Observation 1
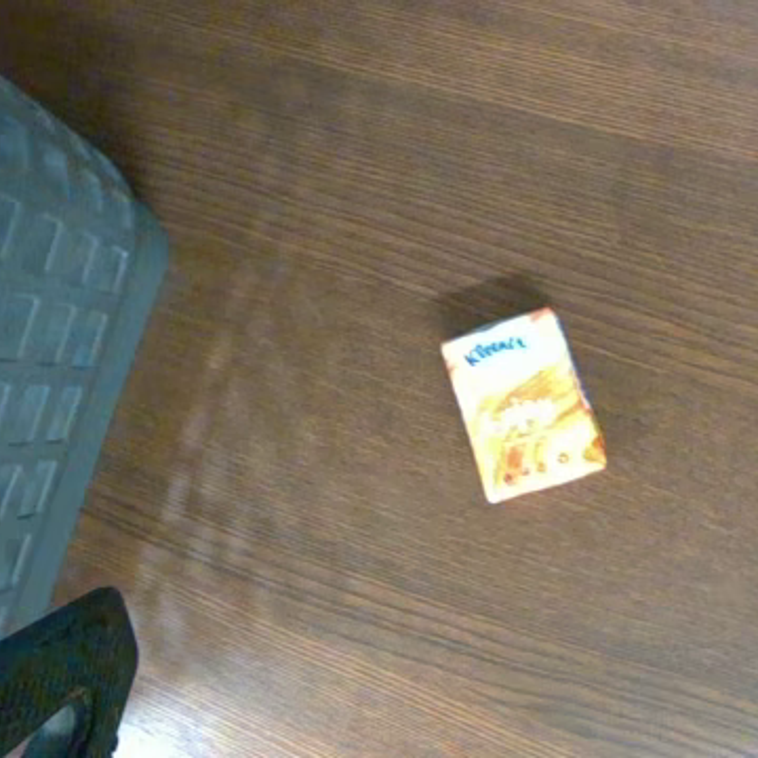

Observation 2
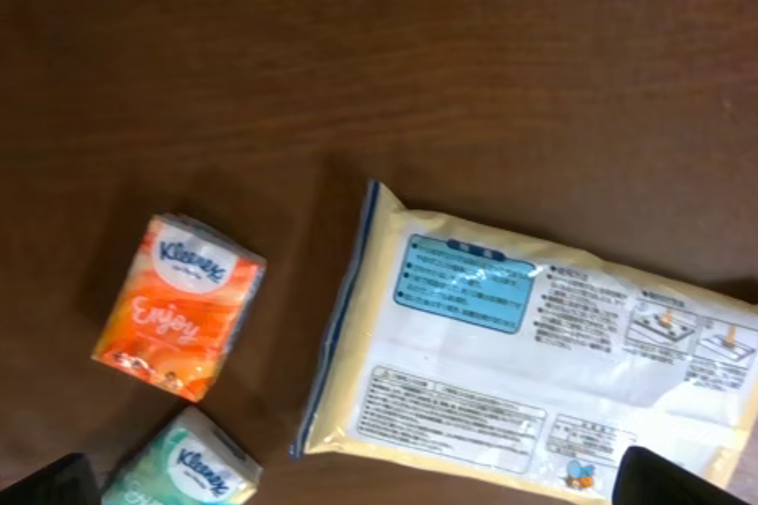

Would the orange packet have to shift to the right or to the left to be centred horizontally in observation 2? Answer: right
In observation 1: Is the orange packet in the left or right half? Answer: right
